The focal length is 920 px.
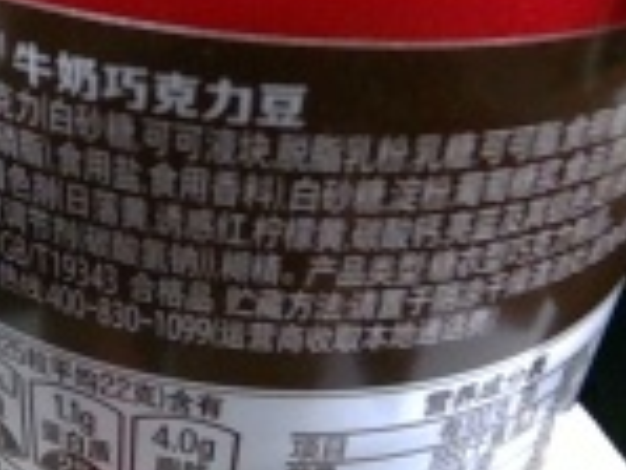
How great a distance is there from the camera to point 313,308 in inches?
2.04

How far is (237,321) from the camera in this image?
0.052 metres

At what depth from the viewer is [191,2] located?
0.133ft

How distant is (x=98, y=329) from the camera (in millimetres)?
54

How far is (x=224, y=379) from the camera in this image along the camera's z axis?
2.16 inches

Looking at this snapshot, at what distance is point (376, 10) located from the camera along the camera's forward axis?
0.041m
